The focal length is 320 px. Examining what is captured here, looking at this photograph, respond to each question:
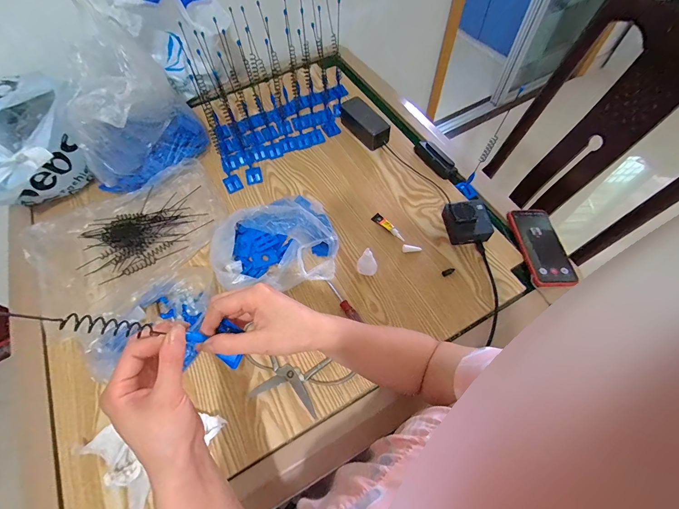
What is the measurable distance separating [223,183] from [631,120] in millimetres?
979

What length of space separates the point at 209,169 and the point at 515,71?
1.92 meters

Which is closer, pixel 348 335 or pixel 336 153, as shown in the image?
pixel 348 335

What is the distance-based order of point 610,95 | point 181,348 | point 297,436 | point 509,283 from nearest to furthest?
point 181,348 < point 297,436 < point 509,283 < point 610,95

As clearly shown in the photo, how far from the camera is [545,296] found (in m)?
0.55

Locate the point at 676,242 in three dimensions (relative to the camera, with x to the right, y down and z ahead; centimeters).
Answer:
(80.1, -2.8, 74.8)

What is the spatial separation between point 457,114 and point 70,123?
226.4 centimetres

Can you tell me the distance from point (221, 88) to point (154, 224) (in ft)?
1.10

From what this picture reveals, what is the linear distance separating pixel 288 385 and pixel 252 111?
60.6 centimetres

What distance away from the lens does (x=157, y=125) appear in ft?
2.14

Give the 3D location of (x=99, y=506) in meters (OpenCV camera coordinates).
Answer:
(-0.324, 0.342, 0.427)

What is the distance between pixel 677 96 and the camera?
69.3 centimetres

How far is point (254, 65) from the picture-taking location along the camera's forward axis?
2.272 ft

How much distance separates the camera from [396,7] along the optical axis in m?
1.24

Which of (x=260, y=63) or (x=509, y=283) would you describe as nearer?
(x=509, y=283)

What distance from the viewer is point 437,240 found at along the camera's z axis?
1.993 ft

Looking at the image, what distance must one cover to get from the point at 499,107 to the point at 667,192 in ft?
5.25

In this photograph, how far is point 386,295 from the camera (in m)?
0.56

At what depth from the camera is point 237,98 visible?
0.72 metres

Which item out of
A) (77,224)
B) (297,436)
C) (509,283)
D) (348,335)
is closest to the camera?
(348,335)

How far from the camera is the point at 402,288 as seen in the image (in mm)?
564

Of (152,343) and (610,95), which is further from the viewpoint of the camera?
(610,95)

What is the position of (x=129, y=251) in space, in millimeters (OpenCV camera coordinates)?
(-403, -6, 609)
